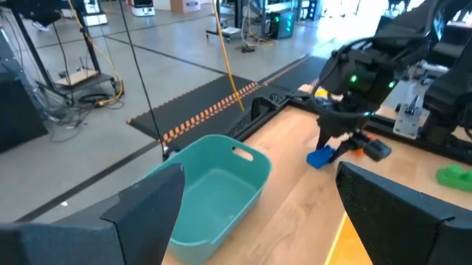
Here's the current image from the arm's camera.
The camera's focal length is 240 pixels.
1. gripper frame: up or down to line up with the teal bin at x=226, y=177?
down
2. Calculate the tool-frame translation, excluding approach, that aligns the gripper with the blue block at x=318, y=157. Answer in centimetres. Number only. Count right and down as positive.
16, 16
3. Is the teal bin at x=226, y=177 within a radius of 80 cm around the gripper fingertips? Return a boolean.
true
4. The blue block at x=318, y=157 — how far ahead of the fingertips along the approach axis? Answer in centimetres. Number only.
35
